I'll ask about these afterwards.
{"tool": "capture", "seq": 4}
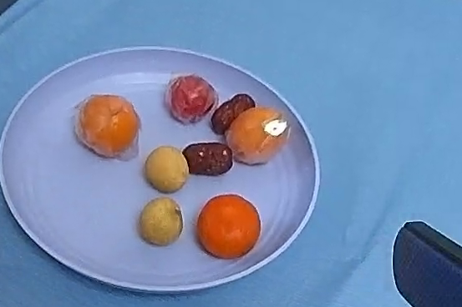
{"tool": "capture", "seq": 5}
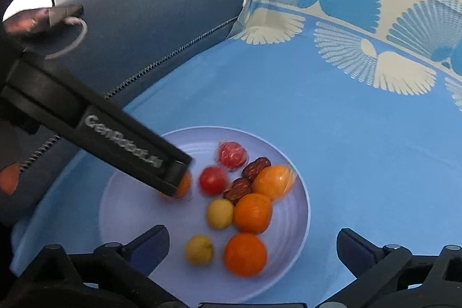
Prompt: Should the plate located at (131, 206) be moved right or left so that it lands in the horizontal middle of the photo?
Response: right

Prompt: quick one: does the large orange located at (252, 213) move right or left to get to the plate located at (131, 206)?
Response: left

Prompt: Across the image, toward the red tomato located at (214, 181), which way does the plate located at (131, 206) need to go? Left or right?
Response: right

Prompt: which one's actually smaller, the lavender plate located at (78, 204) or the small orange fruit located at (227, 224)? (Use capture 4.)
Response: small orange fruit

